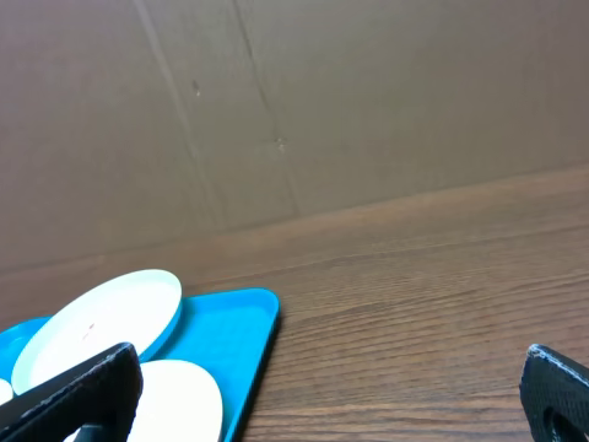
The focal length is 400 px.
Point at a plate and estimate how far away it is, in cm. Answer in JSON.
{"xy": [127, 312], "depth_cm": 49.3}
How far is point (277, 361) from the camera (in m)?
0.37
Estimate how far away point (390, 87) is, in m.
0.57
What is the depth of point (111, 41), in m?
0.59
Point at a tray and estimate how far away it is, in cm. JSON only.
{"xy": [222, 337], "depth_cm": 42.2}
